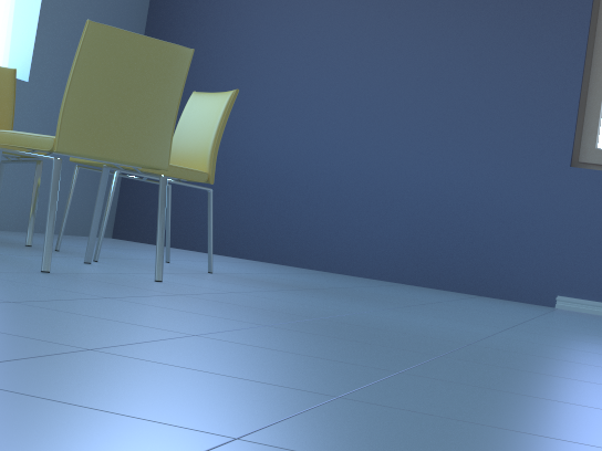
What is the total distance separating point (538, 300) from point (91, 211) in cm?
243

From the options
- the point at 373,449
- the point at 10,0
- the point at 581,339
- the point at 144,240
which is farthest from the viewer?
the point at 144,240

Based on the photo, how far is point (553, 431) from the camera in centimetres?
131

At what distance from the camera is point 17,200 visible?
4.81m

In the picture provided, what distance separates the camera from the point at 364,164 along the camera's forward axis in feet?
17.0

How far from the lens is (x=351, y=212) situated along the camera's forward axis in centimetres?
521

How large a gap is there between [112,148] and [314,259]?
253 centimetres

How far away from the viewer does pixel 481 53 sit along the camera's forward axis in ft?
16.4

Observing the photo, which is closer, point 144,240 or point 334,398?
point 334,398

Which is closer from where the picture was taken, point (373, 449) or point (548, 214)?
point (373, 449)

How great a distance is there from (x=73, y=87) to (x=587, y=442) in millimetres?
1919

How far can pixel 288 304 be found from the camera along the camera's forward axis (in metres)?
2.80

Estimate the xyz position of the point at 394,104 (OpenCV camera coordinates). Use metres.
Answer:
(0.49, -0.64, 5.16)

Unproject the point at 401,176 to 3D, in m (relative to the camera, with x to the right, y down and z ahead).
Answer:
(0.53, -0.26, 5.12)

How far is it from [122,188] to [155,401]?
460 centimetres

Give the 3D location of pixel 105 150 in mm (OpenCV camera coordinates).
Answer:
(-549, -212, 2826)

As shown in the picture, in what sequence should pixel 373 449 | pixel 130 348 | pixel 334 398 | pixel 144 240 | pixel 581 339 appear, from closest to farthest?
pixel 373 449
pixel 334 398
pixel 130 348
pixel 581 339
pixel 144 240

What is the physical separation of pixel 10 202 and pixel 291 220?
1.43m

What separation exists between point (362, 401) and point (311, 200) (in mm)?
3954

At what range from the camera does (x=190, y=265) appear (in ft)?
13.3

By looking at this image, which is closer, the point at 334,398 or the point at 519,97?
the point at 334,398

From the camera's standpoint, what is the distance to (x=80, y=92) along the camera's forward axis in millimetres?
2769

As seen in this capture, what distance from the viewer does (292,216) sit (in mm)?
5316
